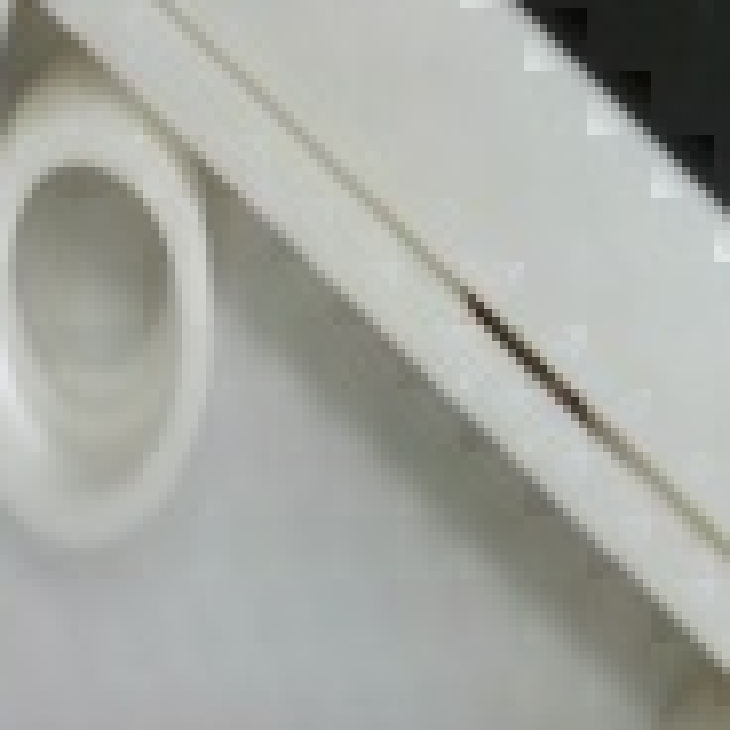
[request] Which one is closer up, the spot at pixel (218, 622) or the spot at pixel (194, 329)? Tell me briefly.
[reply] That's the spot at pixel (194, 329).
[request] Can you tell if the spot at pixel (51, 154) is more than 3 inches away from the camera?
[reply] yes
[request] What depth does the camera see the spot at pixel (424, 249) at (inches)? Tell me briefly.
[reply] The camera is 6.5 inches from the spot at pixel (424, 249).
[request] Based on this photo, what's the distance between the spot at pixel (218, 622) and the spot at pixel (194, 329) (inches)? Tell me briefly.
[reply] Estimated: 1.7 inches.
[request] depth of the spot at pixel (178, 51)
[inches] Tell me briefly.
[reply] Its depth is about 6.0 inches.
[request] From the camera, how far is the spot at pixel (186, 503) (inches)? Tell me briefly.
[reply] Roughly 7.5 inches from the viewpoint.
[request] Please tell me the depth of the spot at pixel (614, 511) as seen from the camera. [inches] Tell me briefly.
[reply] The camera is 6.8 inches from the spot at pixel (614, 511).
[request] Any idea how far the spot at pixel (424, 249) is from the spot at pixel (614, 511) (inches)? Tell me briefly.
[reply] Roughly 1.3 inches in a straight line.
